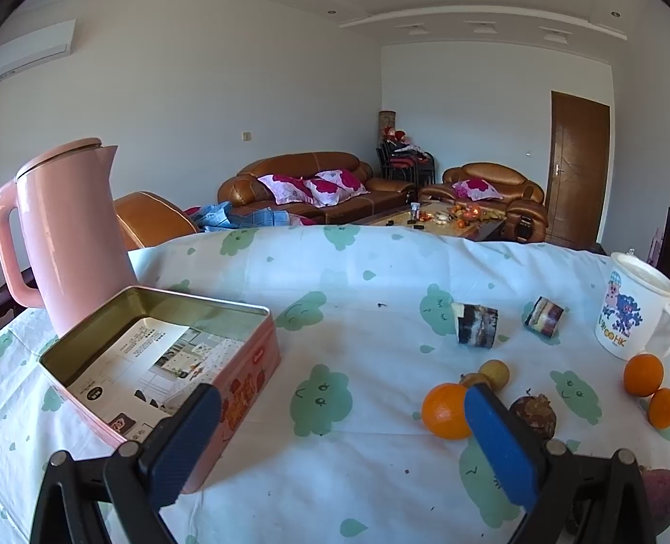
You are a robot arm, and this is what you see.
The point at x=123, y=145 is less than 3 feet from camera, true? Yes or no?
No.

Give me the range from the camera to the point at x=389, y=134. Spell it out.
Thirteen feet.

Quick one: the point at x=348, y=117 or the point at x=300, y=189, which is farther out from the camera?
The point at x=348, y=117.

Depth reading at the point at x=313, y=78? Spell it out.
Ten feet.

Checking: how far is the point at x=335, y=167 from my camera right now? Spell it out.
Eleven feet.

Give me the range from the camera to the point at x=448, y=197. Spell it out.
Ten feet.

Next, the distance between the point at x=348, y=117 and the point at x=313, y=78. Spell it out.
Three feet.

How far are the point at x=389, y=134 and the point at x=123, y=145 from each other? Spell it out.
Eleven feet.

